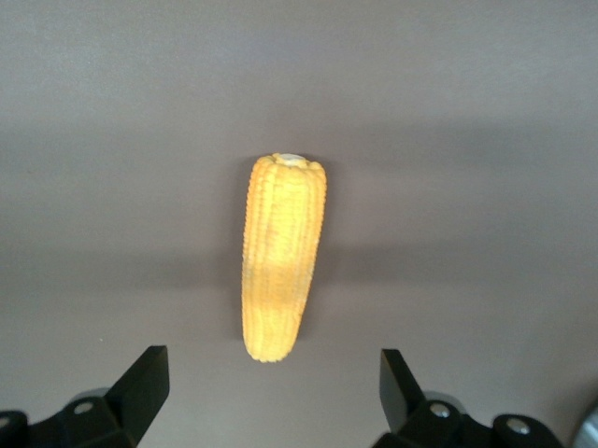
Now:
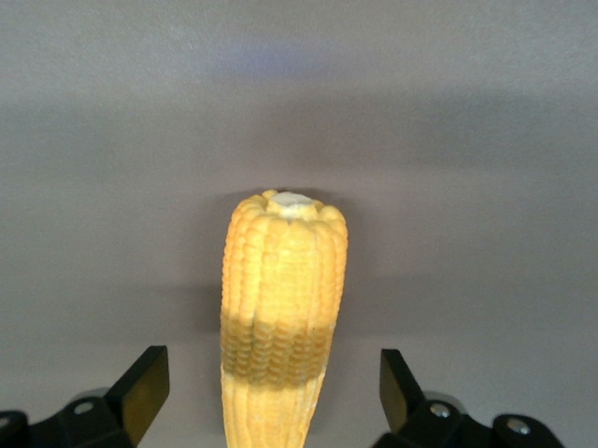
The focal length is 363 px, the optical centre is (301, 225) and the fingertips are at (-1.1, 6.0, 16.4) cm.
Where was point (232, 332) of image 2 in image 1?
[252, 241]
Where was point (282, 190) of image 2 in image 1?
[285, 153]
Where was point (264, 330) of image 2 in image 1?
[273, 236]
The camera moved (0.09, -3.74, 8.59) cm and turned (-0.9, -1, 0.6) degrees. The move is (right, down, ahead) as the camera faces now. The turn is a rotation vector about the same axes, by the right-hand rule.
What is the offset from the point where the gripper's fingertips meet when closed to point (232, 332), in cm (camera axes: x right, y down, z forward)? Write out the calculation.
Match in image 1: (252, 241)
Lens distortion: small
Without the rotation = (252, 241) rotated by (0.9, 1, -0.6) degrees = (259, 236)
Shift in y = 236 − 332 = -96 px
Pixels from centre = 236 − 225 = 11 px
Depth = (focal length × move down − pixels from centre × move ahead) / shift = (363 × (-3.74) − 11 × 8.59) / (-96) = (-1357.62 − 94.49) / (-96) = -1452.11 / (-96) = 15.1 cm
Right of the camera = (x − centre x) × depth / focal length = (232 − 301) × 15.1 / 363 = -2.9 cm
Down from the camera = (y − centre y) × depth / focal length = (332 − 225) × 15.1 / 363 = 4.5 cm
From the fingertips = (right, down, depth) − fingertips = (-2.9, 4.5, 15.1) − (-1.1, 6.0, 16.4) = (-1.8, -1.5, -1.3) cm
Would closing now pinch that exact spot? maybe
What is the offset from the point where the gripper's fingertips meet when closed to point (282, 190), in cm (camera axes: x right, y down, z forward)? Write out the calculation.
Match in image 1: (285, 153)
Lens distortion: small
Without the rotation = (285, 153) rotated by (0.9, 1, -0.6) degrees = (291, 147)
Shift in y = 147 − 190 = -43 px
Pixels from centre = 147 − 225 = -78 px
Depth = (focal length × move down − pixels from centre × move ahead) / shift = (363 × (-3.74) − (-78) × 8.59) / (-43) = (-1357.62 − (-670.02)) / (-43) = -687.6 / (-43) = 16.0 cm
Right of the camera = (x − centre x) × depth / focal length = (282 − 301) × 16.0 / 363 = -0.8 cm
Down from the camera = (y − centre y) × depth / focal length = (190 − 225) × 16.0 / 363 = -1.5 cm
From the fingertips = (right, down, depth) − fingertips = (-0.8, -1.5, 16.0) − (-1.1, 6.0, 16.4) = (0.3, -7.5, -0.4) cm
Would closing now pinch that exact spot? no
